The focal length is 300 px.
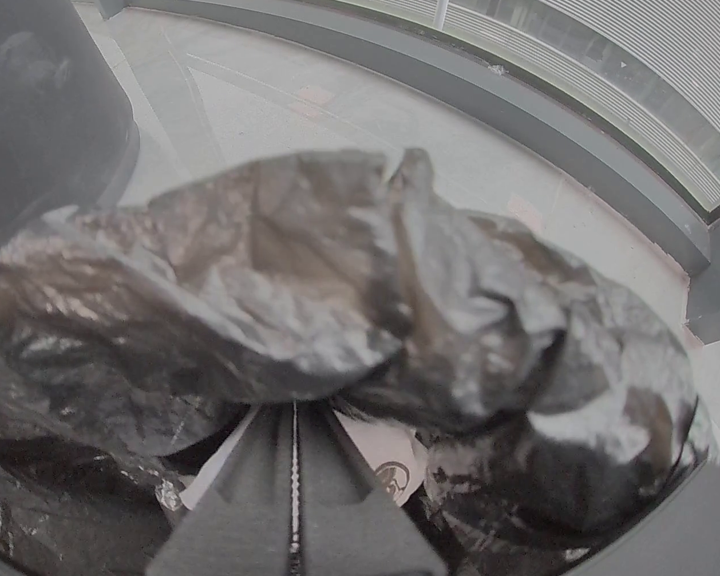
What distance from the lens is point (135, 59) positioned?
0.367 m

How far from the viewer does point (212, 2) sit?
0.367 m

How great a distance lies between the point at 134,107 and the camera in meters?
0.330

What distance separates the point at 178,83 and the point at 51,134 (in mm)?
280

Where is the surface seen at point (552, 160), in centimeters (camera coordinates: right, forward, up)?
(26.4, 35.2, 15.3)

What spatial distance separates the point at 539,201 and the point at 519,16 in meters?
0.241

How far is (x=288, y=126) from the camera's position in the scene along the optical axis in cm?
33.6

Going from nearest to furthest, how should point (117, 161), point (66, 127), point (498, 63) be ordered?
point (66, 127), point (117, 161), point (498, 63)

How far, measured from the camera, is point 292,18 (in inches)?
13.80

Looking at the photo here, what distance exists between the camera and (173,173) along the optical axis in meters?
0.302

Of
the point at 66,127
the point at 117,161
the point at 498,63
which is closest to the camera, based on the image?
the point at 66,127

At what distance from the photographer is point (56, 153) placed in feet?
0.544

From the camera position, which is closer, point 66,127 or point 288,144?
point 66,127

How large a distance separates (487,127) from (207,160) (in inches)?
14.68

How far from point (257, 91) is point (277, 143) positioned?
11.5cm

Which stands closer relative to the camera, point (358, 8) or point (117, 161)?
point (117, 161)

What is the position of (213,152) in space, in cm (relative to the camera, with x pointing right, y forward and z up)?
(-18.0, 31.6, 16.8)

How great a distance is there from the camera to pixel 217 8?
1.222ft

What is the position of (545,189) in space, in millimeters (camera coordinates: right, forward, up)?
(236, 342, 110)

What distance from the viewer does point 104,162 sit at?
0.233 metres

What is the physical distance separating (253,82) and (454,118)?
0.297 m

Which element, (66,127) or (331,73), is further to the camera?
(331,73)

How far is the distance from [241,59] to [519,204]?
18.42 inches
